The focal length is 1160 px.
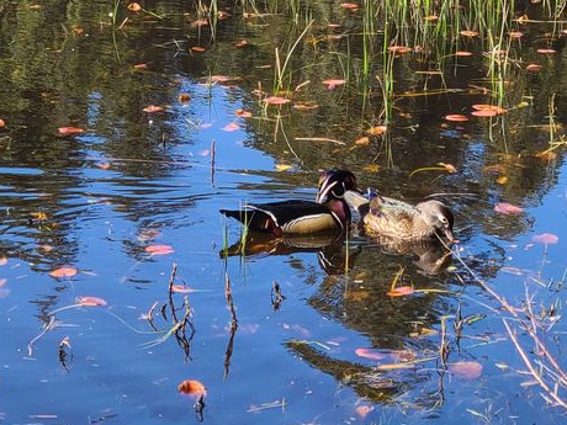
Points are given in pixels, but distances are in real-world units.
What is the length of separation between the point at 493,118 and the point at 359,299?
13.7ft

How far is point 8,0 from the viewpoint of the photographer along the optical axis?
14.2 m

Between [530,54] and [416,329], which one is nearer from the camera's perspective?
[416,329]

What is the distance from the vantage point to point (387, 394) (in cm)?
574

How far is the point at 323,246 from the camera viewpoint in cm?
815

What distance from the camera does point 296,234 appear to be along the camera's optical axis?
26.9ft

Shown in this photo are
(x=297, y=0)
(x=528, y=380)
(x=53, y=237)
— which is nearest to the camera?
(x=528, y=380)

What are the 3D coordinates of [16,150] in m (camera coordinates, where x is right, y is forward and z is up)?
(-2.12, 9.20, 0.49)

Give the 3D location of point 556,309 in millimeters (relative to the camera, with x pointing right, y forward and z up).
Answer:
(1589, 6786, -567)

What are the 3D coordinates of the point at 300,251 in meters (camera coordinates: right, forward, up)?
(0.11, 8.01, -0.27)

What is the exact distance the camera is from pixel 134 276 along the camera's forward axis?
23.2 ft

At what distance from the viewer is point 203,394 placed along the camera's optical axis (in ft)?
18.5

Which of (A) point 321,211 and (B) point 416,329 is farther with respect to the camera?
(A) point 321,211

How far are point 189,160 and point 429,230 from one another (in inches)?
85.5

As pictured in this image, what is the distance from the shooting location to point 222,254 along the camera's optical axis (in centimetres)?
756

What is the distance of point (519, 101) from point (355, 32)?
2.78 meters

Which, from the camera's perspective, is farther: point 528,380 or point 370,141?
point 370,141

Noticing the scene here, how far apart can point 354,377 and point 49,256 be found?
2358mm

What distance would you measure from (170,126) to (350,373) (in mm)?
4581

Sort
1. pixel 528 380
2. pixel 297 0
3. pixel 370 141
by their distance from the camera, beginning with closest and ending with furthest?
pixel 528 380
pixel 370 141
pixel 297 0

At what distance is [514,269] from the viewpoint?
24.3ft

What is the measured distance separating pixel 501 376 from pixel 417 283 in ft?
4.57

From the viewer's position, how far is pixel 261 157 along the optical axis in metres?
9.39
